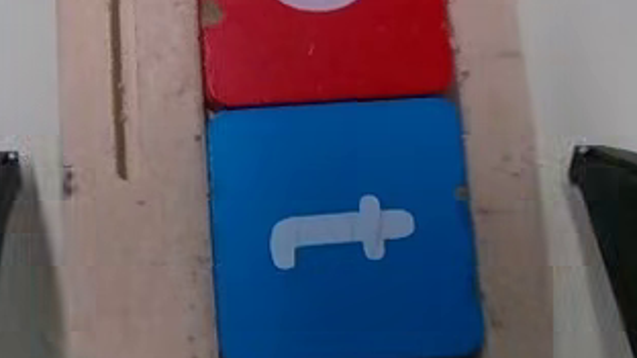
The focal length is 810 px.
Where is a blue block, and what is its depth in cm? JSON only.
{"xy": [341, 224], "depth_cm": 9.2}
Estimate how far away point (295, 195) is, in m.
0.093
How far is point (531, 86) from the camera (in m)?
0.105
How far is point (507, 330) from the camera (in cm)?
9.7
